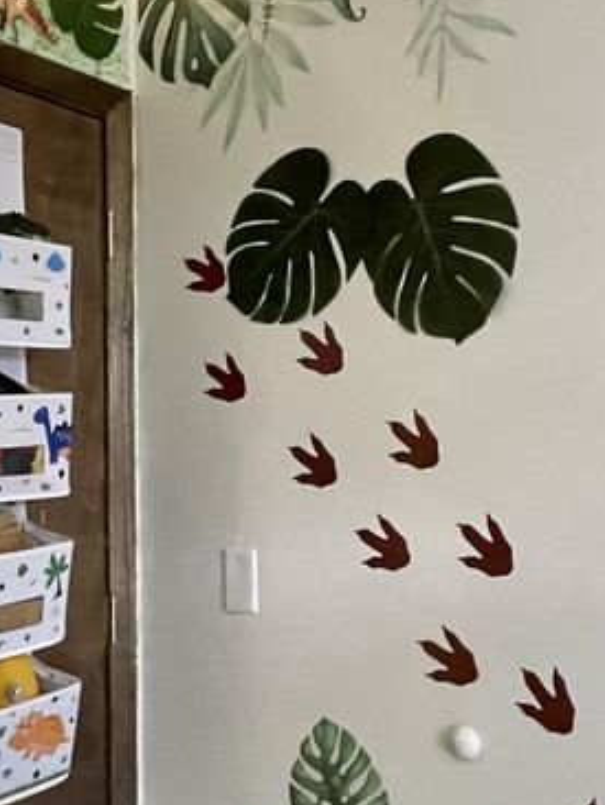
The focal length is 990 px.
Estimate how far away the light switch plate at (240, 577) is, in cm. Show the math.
Endpoints: (240, 547), (240, 616)
Actual size ≈ 12.9 cm
Size in pixels = 616 - 547 = 69 px
Depth = focal length · actual size / size in pixels = 990 · 12.9 / 69 = 185.1 cm
